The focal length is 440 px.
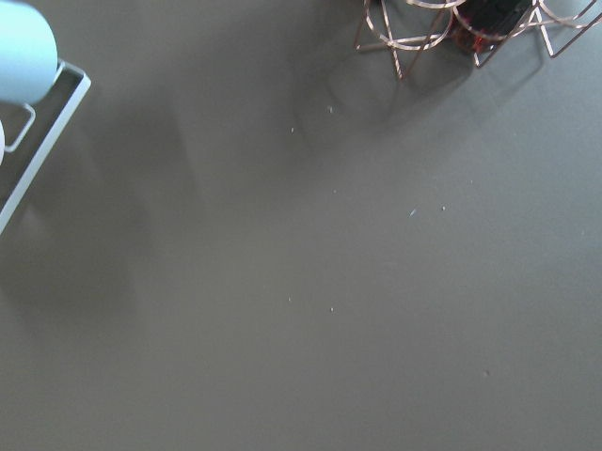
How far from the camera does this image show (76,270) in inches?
16.01

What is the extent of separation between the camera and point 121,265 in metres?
0.411

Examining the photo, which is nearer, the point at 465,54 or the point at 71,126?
the point at 71,126

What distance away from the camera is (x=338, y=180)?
44.3cm

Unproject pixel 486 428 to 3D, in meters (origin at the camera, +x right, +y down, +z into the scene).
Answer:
(0.175, 0.190, 0.412)

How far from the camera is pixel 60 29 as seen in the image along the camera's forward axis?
17.60 inches

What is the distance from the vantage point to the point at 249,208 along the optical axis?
0.431 meters

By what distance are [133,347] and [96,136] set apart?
0.207m

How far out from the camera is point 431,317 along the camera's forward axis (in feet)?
1.400

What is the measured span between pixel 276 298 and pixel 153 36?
298mm

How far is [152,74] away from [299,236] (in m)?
0.223

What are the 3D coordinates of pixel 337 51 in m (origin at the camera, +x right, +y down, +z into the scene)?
(0.038, -0.190, 0.468)

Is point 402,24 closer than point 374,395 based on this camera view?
No

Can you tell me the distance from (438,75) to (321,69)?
0.128 metres

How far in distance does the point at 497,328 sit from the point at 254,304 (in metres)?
0.239

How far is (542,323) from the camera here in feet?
1.426

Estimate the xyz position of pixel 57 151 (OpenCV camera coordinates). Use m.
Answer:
(-0.237, -0.074, 0.425)

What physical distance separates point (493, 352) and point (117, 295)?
36.3 cm

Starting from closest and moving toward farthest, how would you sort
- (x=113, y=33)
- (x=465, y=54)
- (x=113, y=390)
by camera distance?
(x=113, y=390) < (x=113, y=33) < (x=465, y=54)

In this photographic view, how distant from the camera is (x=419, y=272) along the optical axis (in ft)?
1.422

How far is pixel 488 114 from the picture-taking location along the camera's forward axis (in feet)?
1.544

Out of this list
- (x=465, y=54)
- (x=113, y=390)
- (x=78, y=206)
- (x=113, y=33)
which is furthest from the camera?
(x=465, y=54)
